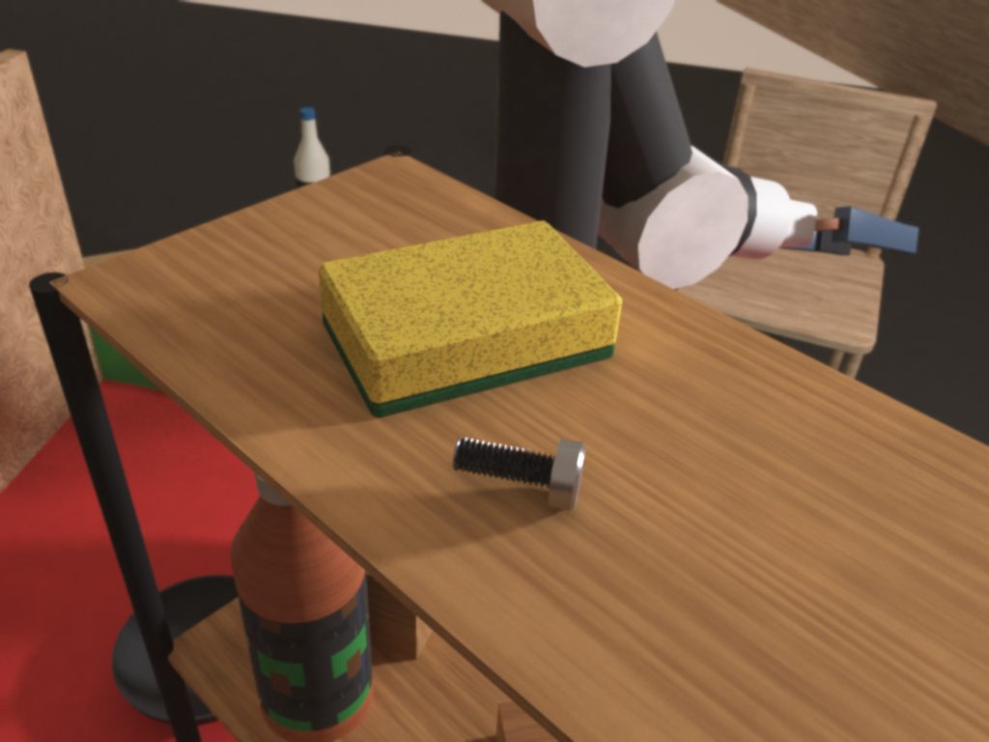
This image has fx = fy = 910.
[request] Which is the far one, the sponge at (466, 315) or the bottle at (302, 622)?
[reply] bottle
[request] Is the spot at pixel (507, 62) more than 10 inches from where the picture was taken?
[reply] yes
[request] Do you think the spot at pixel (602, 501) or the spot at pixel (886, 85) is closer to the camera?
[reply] spot at pixel (602, 501)
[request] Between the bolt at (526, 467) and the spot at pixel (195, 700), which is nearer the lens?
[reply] bolt at (526, 467)
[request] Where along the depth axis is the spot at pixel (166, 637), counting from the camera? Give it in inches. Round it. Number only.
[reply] 21
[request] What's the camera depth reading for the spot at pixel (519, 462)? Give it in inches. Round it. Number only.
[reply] 12
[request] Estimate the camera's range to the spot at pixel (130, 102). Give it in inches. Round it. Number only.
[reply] 151
